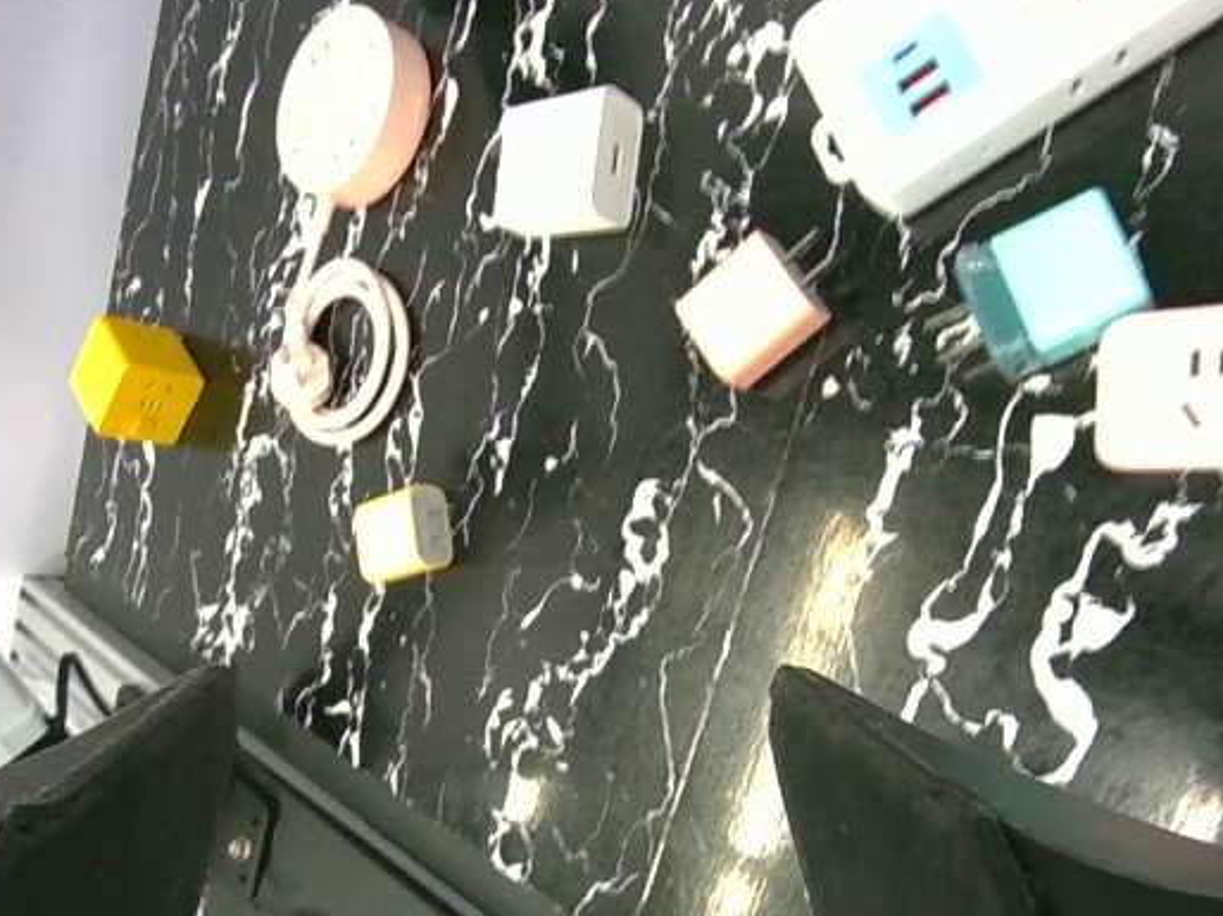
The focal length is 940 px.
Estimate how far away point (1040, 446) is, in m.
0.309
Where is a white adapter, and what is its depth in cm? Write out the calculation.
Pixel: (1181, 369)
Edge pixels: (1178, 310), (1178, 469)
Span in the image = 469 - 310 = 159 px
Real span ≈ 4.5 cm
Depth = focal length × real span / span in the image = 940 × 4.5 / 159 = 26.6 cm
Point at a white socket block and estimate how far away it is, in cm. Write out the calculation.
Pixel: (567, 167)
Edge pixels: (562, 237), (575, 93)
Span in the image = √((575 - 562)² + (237 - 93)²) = 145 px
Real span ≈ 6.0 cm
Depth = focal length × real span / span in the image = 940 × 6.0 / 145 = 38.9 cm
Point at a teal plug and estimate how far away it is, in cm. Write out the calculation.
Pixel: (1050, 281)
Edge pixels: (1025, 222), (1084, 351)
Span in the image = √((1084 - 1025)² + (351 - 222)²) = 142 px
Real span ≈ 4.5 cm
Depth = focal length × real span / span in the image = 940 × 4.5 / 142 = 29.8 cm
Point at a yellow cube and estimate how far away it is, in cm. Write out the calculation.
Pixel: (134, 381)
Edge pixels: (73, 367), (198, 398)
Span in the image = √((198 - 73)² + (398 - 367)²) = 129 px
Real span ≈ 8.5 cm
Depth = focal length × real span / span in the image = 940 × 8.5 / 129 = 61.9 cm
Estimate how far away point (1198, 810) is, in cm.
27.9
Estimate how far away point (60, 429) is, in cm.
80.4
